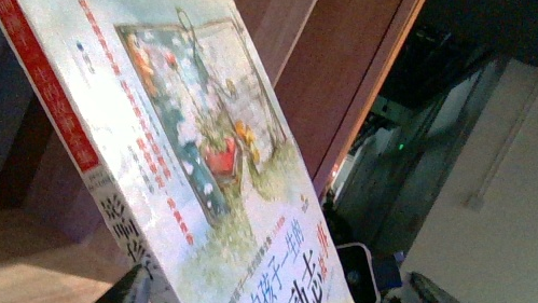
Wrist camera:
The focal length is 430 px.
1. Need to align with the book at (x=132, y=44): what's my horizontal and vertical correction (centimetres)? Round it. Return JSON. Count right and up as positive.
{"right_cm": -4, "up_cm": 4}
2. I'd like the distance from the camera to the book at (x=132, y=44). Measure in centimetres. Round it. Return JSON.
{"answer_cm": 13}
